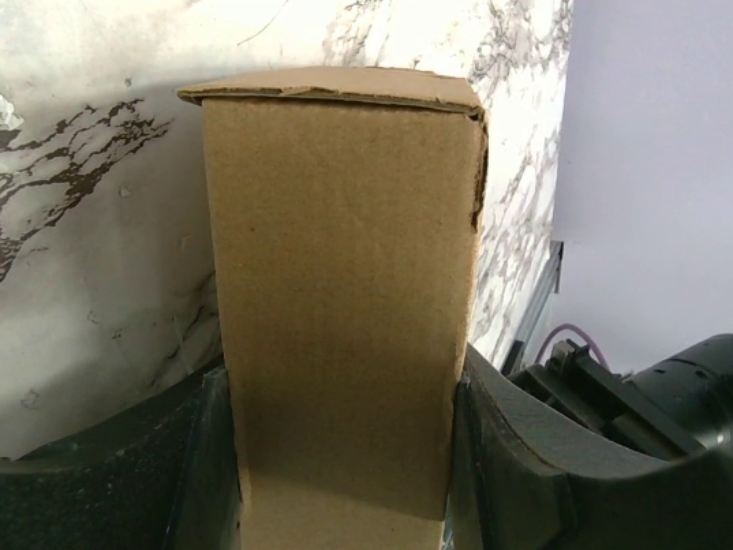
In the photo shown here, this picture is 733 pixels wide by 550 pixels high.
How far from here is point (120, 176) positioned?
0.394 feet

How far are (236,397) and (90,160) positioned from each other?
2.32 inches

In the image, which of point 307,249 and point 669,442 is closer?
point 307,249

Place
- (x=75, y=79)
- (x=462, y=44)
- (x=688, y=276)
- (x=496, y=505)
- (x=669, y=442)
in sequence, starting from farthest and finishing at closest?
(x=688, y=276), (x=462, y=44), (x=669, y=442), (x=75, y=79), (x=496, y=505)

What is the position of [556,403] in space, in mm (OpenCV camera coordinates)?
(90, 61, 252)

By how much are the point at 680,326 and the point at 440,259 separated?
2.555 ft

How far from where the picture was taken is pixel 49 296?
110 mm

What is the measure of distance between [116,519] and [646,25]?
668 mm

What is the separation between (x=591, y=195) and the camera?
27.56 inches

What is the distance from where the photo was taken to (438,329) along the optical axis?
10.7 centimetres

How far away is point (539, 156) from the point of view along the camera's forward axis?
54.4 cm

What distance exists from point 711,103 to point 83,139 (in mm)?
664

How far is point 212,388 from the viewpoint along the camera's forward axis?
0.347ft

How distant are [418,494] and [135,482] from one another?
70 mm

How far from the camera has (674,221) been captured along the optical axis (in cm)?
67.2

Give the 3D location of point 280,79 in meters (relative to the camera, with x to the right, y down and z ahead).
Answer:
(-0.017, -0.039, 0.107)

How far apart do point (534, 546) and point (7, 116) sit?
0.111m

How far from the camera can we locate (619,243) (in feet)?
2.379

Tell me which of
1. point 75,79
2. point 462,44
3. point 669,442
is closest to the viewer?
point 75,79

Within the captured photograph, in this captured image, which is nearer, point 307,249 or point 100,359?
point 307,249

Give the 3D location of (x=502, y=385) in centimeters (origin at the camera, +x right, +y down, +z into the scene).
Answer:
(2.7, 2.2, 10.5)

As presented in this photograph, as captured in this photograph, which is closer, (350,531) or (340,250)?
(340,250)

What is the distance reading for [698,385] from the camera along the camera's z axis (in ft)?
0.871
